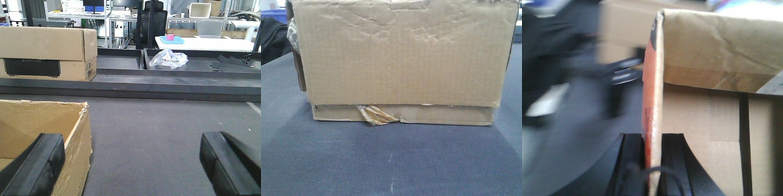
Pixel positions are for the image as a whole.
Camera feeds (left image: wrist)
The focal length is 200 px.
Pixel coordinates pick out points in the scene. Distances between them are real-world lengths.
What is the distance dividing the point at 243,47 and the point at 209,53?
0.447 m

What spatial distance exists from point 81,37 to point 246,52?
1599mm

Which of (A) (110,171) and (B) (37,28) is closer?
(A) (110,171)

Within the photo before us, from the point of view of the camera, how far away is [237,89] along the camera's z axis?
35.06 inches

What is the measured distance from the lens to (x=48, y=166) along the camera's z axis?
0.087m

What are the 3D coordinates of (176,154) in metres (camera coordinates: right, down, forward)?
(0.137, 0.189, 0.608)

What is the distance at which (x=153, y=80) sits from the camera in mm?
1156

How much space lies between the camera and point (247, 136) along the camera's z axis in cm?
69.5

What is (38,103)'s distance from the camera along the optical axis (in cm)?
48.6

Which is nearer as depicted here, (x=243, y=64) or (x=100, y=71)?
(x=100, y=71)

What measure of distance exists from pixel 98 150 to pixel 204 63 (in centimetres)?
133.6

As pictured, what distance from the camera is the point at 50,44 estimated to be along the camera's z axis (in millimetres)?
857

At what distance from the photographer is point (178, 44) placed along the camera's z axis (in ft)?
7.133

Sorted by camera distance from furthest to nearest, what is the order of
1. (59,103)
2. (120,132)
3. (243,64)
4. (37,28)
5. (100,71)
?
1. (243,64)
2. (100,71)
3. (37,28)
4. (120,132)
5. (59,103)

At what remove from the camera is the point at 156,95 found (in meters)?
0.916

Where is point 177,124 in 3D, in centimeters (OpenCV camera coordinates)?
(17.5, 12.2, 74.9)

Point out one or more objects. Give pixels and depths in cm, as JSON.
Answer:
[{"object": "dark grey table", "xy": [171, 123], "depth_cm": 75.6}]

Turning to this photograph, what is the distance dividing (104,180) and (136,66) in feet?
3.699
